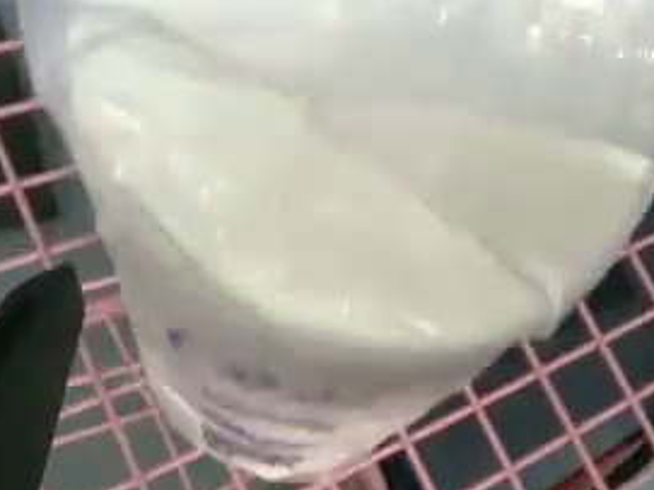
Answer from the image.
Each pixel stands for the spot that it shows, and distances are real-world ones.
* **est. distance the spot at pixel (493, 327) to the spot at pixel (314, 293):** 2.1 cm
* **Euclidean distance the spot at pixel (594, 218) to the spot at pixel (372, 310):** 3.0 cm
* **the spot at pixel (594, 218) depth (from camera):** 9.5 cm
